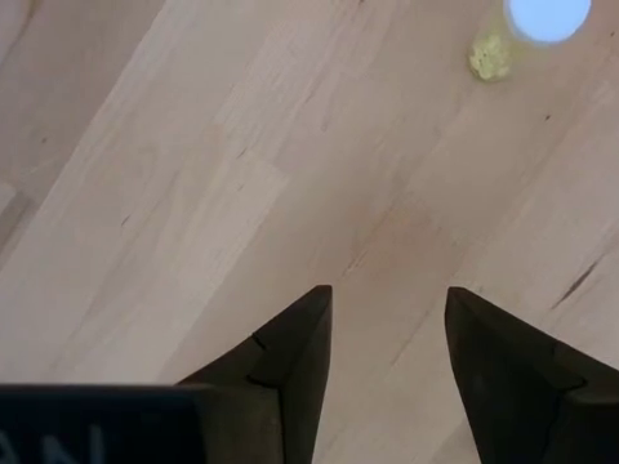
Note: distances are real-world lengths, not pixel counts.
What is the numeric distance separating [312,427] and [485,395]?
0.034m

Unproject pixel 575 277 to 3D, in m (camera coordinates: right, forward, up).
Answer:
(0.133, 0.195, -0.023)

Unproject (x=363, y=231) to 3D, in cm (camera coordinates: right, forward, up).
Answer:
(2.7, 20.4, 0.0)

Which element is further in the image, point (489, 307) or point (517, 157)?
point (517, 157)

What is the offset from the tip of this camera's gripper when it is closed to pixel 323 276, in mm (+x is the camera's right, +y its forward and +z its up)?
(-14, 101, -2)

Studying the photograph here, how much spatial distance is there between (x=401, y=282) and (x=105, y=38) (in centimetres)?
18.3

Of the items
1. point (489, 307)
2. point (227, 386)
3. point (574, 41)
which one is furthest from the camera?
point (574, 41)

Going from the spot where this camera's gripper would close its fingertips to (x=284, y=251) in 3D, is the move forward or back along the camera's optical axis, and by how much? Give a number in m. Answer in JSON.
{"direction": "forward", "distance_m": 0.101}

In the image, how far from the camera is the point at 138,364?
0.224 m

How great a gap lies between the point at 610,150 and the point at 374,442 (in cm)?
18.9

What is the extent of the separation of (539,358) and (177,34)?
0.205m

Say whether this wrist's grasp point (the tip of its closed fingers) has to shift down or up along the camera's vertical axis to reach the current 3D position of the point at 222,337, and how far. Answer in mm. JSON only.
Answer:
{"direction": "down", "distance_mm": 33}

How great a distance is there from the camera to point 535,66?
0.610 ft

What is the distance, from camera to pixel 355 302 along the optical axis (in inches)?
8.20

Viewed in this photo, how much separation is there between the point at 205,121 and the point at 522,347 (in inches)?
7.01

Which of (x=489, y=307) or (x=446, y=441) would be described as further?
(x=446, y=441)

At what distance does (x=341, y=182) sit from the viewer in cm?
20.2

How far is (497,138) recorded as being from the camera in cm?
19.2

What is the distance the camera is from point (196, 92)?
0.204 m

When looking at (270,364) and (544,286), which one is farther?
(544,286)

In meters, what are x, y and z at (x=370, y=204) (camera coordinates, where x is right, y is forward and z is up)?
(0.030, 0.202, 0.013)

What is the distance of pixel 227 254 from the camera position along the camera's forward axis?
21.2 cm

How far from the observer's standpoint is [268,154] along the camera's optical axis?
0.204 metres

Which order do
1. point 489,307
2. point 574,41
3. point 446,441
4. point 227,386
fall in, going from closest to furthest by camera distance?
point 227,386
point 489,307
point 574,41
point 446,441

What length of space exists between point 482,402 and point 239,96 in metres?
0.172

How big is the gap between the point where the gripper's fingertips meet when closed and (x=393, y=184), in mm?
103

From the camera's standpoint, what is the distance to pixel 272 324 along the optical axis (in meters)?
0.083
